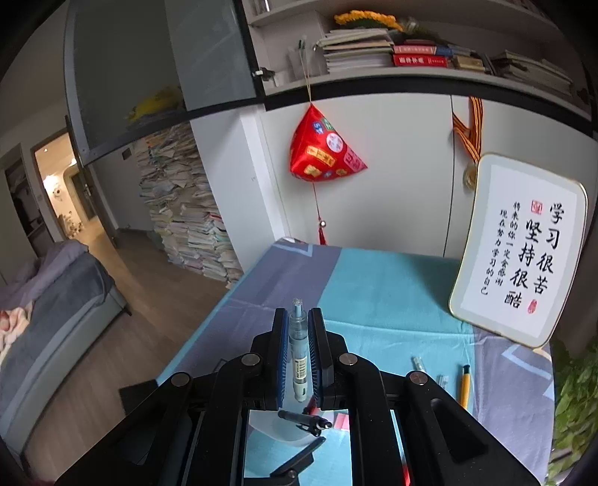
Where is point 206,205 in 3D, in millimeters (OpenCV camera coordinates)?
(-412, -231, 976)

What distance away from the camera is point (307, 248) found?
0.50 m

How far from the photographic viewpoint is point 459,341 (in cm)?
24.3

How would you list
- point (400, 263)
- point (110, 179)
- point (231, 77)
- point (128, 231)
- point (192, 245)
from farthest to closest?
point (128, 231) → point (110, 179) → point (192, 245) → point (231, 77) → point (400, 263)

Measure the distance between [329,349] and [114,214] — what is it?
3.89 m

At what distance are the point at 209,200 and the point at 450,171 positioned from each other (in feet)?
3.01

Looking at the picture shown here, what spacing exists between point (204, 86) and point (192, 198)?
583 mm

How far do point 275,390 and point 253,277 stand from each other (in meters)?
0.40

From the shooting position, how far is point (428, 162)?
0.46 m

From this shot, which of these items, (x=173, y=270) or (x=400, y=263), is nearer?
(x=400, y=263)

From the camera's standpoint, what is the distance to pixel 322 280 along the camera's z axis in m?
0.41

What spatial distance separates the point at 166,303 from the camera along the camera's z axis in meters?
1.25

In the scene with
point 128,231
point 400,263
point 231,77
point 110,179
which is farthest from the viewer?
point 128,231

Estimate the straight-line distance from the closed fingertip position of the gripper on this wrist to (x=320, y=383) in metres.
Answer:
0.06

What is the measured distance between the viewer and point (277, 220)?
76.8 cm

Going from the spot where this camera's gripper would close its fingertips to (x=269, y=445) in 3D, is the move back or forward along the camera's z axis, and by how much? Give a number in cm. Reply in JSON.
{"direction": "forward", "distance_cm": 6.6}

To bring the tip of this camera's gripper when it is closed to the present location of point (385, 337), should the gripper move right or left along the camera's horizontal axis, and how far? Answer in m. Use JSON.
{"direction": "right", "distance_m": 0.120}

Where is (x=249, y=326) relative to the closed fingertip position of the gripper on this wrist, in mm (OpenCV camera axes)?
(-77, 77, 224)

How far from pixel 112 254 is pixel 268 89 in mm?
2777

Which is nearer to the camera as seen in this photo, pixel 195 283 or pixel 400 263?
pixel 400 263

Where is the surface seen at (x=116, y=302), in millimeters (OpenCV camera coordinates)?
(-1129, 289, 1086)

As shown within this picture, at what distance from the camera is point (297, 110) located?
0.53 metres

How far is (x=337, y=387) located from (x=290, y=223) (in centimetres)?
72.9

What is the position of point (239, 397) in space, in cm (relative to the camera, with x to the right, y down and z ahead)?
(-1.8, 4.4, 6.0)

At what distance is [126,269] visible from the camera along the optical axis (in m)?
1.75

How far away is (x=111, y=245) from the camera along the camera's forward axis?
2.45m

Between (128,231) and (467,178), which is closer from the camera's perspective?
(467,178)
